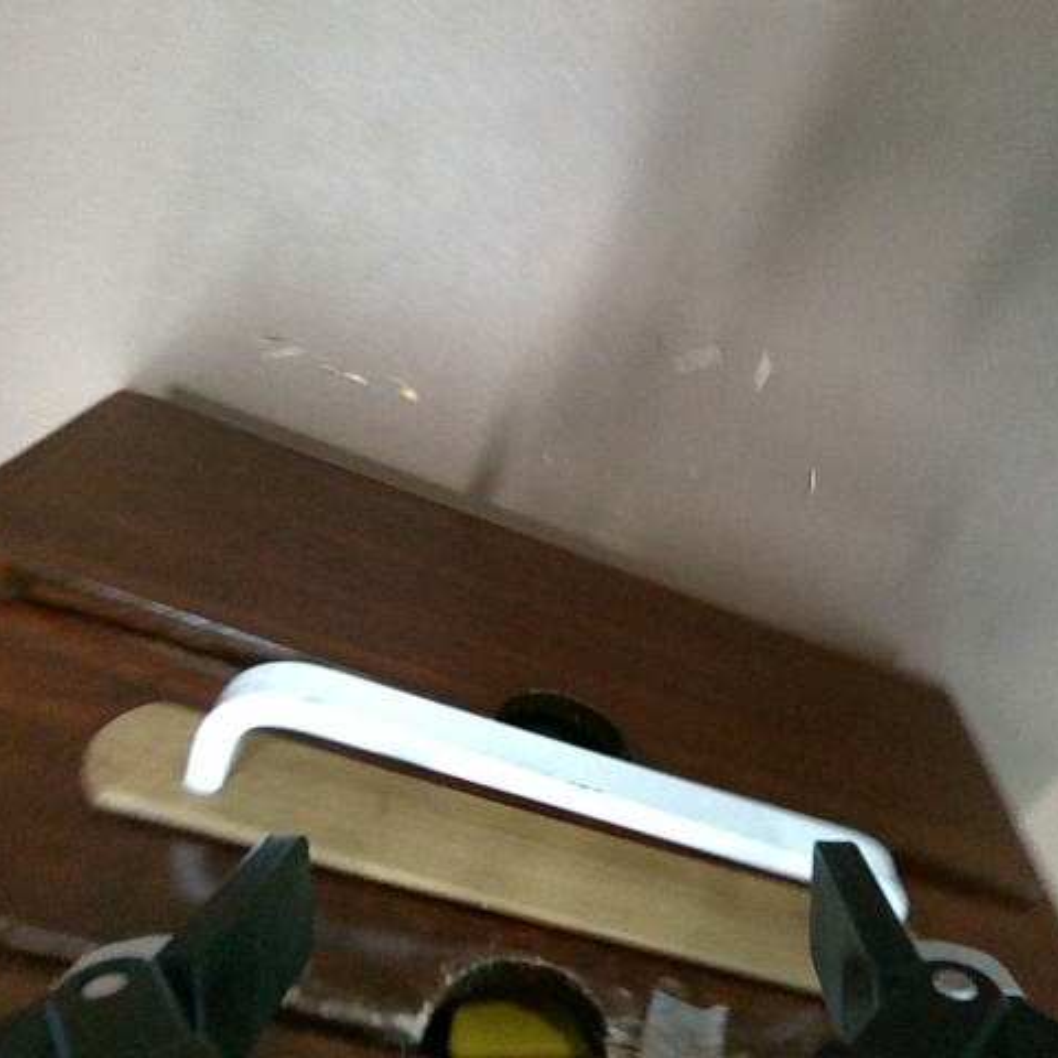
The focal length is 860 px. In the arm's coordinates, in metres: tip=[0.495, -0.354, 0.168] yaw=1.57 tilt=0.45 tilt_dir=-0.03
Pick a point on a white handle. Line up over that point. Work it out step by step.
White handle: pixel (534, 761)
Spot straight below the gripper: (567, 804)
Gap right in the picture ≈ -0.006 m
Gap up in the picture ≈ 0.009 m
Picture right, in the arm's axes = (cos(yaw), sin(yaw)) = (cos(1.57), sin(1.57)) = (0.001, 1.000)
Picture up, in the arm's axes = (-sin(yaw), cos(yaw)) = (-1.000, 0.001)
Move = gap right × picture right + gap up × picture up = -0.006 × (0.001, 1.000) + 0.009 × (-1.000, 0.001) = (-0.009, -0.006) m
New position = tip + move = (0.495, -0.354) + (-0.009, -0.006) = (0.486, -0.360) m
Distance to move = √((-0.009)² + (-0.006)²) = 0.011 m
Already lined up (within 0.02 m)? 0.011 < 0.02, so yes
